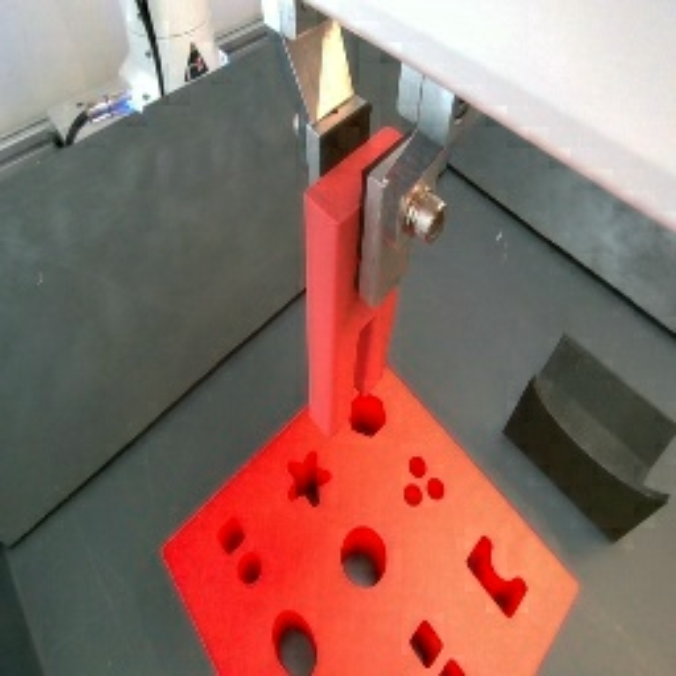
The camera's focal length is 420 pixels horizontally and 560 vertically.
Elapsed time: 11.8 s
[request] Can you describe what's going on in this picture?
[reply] A metal gripper holds a red two-pronged piece upright over a red board with variously shaped holes, while a dark curved block sits nearby on a grey surface.
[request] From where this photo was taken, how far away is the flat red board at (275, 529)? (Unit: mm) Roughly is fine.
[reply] 330 millimeters
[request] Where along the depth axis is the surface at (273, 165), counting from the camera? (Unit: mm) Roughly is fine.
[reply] 473 millimeters
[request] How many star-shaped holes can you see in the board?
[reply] There is one star-shaped hole.
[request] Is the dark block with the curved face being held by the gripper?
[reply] No, the dark block is resting on the grey surface off to the right.
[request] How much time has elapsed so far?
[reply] 11.8 seconds
